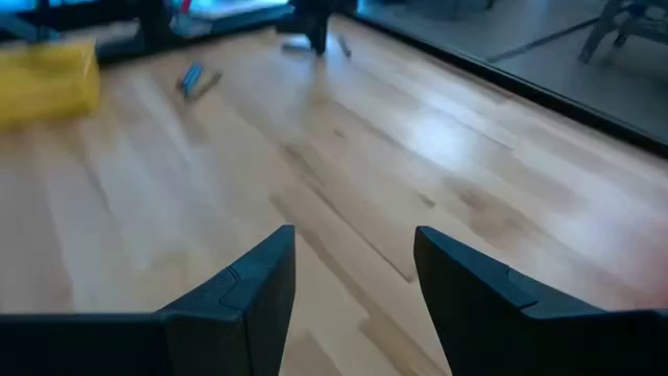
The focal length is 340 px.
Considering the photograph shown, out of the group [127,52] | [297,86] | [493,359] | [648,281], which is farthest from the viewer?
[127,52]

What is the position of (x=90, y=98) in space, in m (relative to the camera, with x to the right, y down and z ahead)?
(-0.319, -0.118, 0.447)

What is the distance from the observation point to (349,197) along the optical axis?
0.35 meters

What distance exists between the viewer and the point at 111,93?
0.50m

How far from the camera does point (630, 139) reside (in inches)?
16.21

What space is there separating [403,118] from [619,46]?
9.858 feet

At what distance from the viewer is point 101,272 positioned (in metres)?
0.29

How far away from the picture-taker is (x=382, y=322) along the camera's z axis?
0.845 ft

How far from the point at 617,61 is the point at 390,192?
9.370 feet

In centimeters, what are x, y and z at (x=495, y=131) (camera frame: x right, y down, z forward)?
(20.7, -7.1, 42.7)

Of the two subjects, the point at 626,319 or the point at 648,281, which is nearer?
the point at 626,319

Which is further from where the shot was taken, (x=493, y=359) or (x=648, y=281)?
(x=648, y=281)

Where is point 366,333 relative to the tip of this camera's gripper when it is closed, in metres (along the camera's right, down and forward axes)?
(0.016, 0.090, 0.143)

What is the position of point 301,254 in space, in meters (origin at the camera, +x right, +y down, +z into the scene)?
(-0.026, 0.059, 0.301)

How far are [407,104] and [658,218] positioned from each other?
0.29 meters

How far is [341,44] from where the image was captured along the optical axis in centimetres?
61.1

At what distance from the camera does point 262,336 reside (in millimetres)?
67

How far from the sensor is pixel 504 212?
0.33 m

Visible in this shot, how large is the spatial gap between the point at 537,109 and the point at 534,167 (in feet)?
0.42

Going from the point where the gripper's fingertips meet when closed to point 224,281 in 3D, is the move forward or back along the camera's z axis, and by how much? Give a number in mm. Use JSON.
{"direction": "back", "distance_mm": 41}

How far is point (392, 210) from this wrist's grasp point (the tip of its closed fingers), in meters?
0.23

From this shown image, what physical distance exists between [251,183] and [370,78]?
0.27 metres

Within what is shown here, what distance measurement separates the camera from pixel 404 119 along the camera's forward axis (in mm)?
446

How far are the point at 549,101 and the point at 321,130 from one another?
320 mm

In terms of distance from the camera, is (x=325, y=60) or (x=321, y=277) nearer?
(x=321, y=277)

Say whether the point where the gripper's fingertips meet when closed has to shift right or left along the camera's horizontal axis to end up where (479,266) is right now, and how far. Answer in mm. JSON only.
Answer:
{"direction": "right", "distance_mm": 23}

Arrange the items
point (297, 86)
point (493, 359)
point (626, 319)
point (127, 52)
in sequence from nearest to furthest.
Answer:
1. point (626, 319)
2. point (493, 359)
3. point (297, 86)
4. point (127, 52)
